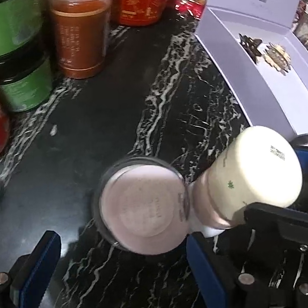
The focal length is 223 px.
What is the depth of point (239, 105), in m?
0.252
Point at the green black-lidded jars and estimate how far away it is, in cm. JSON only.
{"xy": [0, 25], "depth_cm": 11.1}
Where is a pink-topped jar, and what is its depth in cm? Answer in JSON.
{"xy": [143, 204], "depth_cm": 13.1}
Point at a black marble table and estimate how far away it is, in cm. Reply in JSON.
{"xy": [131, 93], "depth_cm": 23.5}
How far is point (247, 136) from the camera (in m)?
0.113
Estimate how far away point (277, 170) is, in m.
0.104
